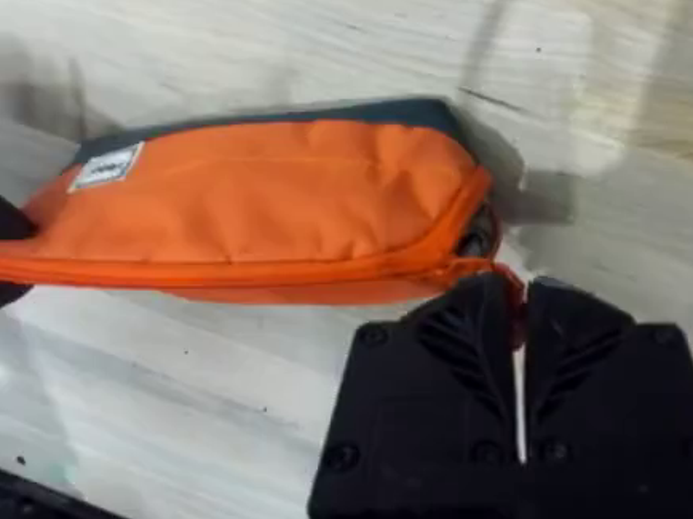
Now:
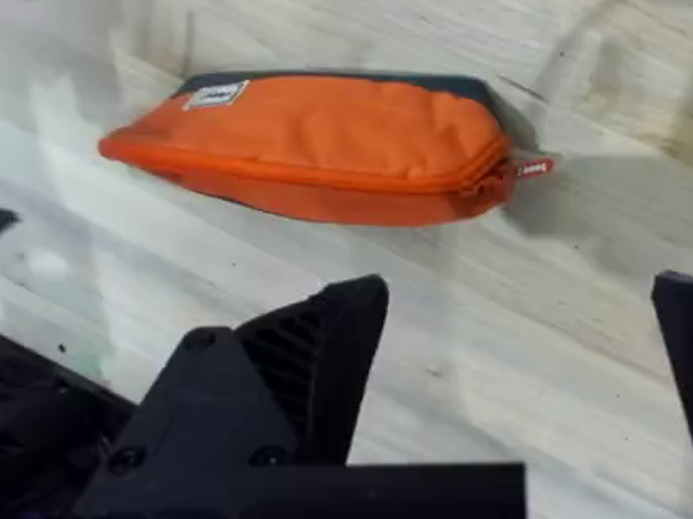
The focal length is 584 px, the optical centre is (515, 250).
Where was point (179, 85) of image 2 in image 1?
[75, 151]
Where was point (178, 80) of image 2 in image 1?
[74, 145]
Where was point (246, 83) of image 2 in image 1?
[141, 147]
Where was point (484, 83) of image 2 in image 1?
[444, 101]
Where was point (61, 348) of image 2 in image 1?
[20, 461]
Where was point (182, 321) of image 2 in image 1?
[145, 421]
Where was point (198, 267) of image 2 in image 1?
[147, 359]
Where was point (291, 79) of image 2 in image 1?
[193, 132]
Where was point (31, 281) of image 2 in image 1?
out of view
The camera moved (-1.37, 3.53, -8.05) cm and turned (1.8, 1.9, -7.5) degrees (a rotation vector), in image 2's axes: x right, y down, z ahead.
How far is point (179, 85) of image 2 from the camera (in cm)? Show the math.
Match in image 1: (75, 151)
Lens distortion: small
With the camera's turn undone = (75, 151) rotated by (-1.8, -1.9, 7.5) degrees = (63, 109)
Disparity in x = 63 - 179 = -116 px
Pixels from centre = 63 - 515 = -452 px
Depth = (focal length * move right - pixels from centre * move ahead) / disparity = (584 * (-1.37) - (-452) * (-8.05)) / (-116) = (-800.08 - 3638.6) / (-116) = -4438.68 / (-116) = 38.3 cm
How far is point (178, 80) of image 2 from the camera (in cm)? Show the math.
Match in image 1: (74, 145)
Lens distortion: small
With the camera's turn undone = (74, 145) rotated by (-1.8, -1.9, 7.5) degrees = (63, 102)
Disparity in x = 63 - 178 = -115 px
Pixels from centre = 63 - 515 = -452 px
Depth = (focal length * move right - pixels from centre * move ahead) / disparity = (584 * (-1.37) - (-452) * (-8.05)) / (-115) = (-800.08 - 3638.6) / (-115) = -4438.68 / (-115) = 38.6 cm
